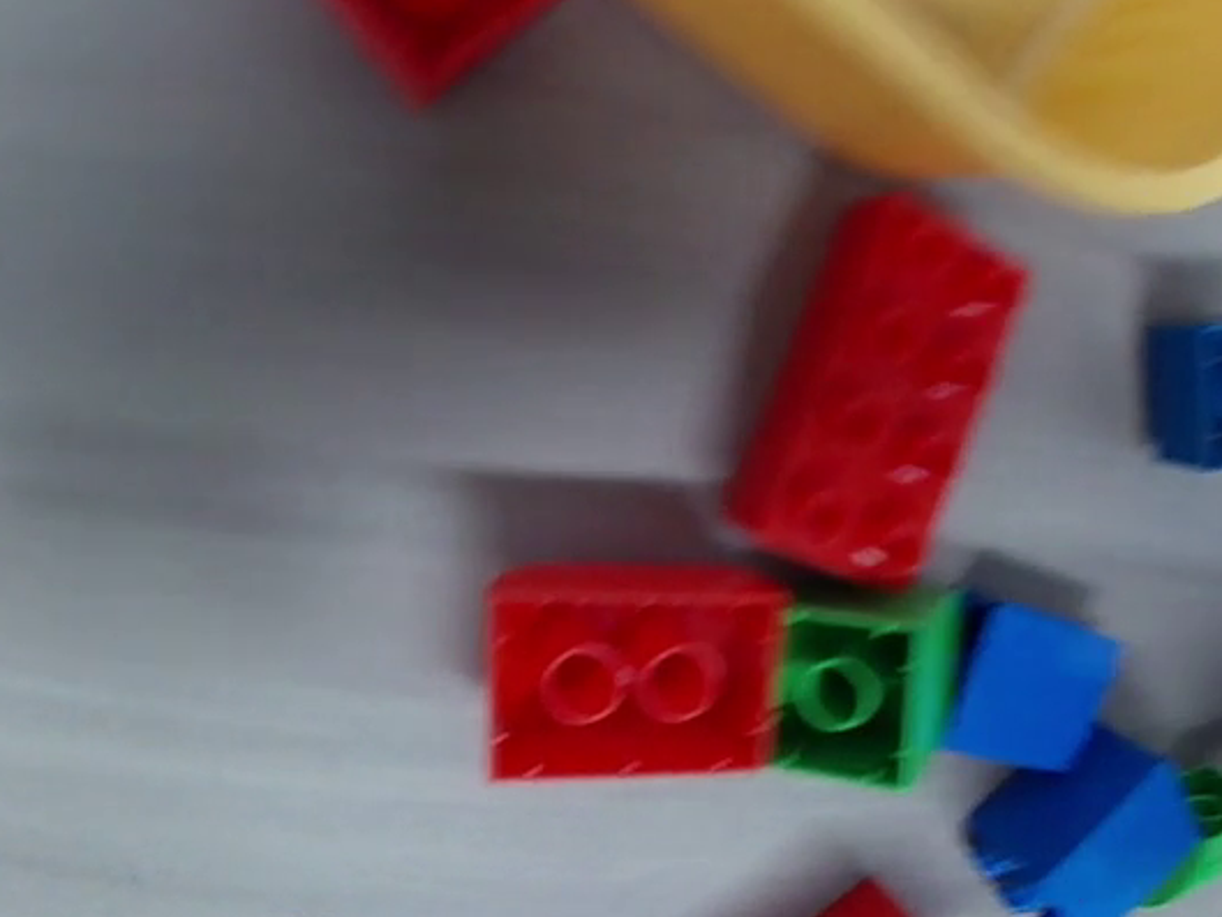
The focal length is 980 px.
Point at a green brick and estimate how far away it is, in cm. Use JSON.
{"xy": [867, 689], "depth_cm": 16.9}
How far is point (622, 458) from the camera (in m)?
0.17
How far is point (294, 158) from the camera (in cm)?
13.6
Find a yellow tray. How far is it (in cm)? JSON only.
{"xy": [1103, 35], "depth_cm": 16.9}
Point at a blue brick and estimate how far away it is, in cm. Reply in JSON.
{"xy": [1218, 377], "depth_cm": 19.3}
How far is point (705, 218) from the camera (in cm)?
16.4
